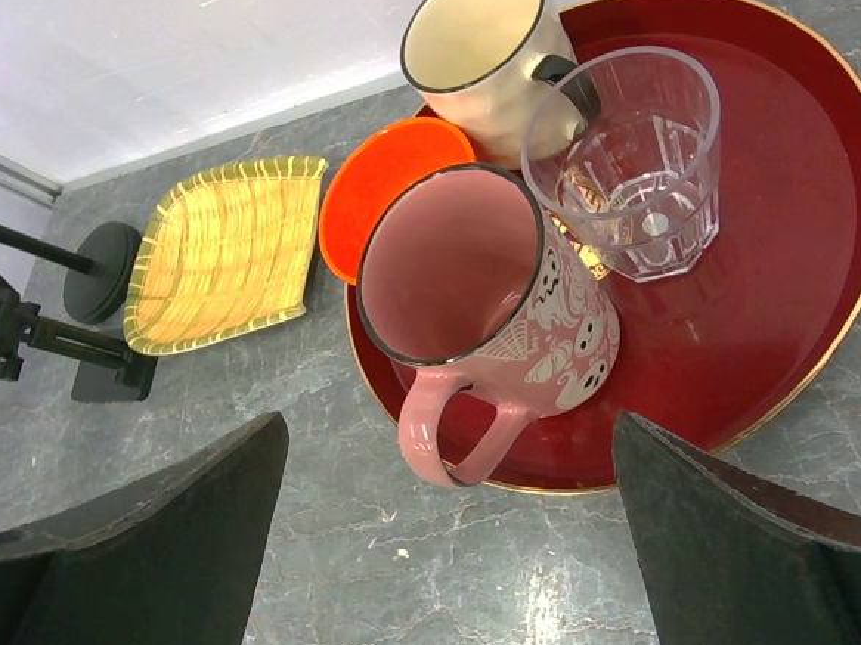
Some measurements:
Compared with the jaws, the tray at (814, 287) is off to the right.
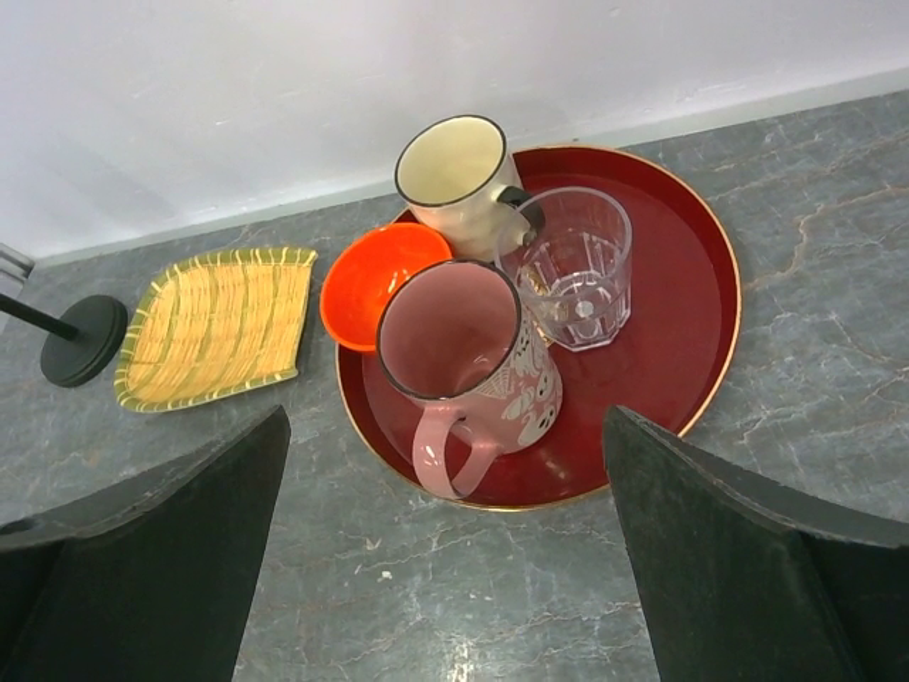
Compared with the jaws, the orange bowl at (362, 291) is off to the left.
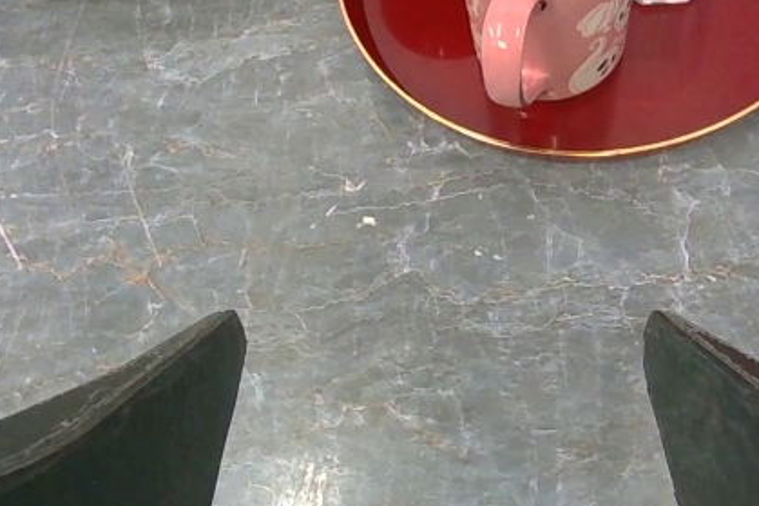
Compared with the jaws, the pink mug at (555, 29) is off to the right.
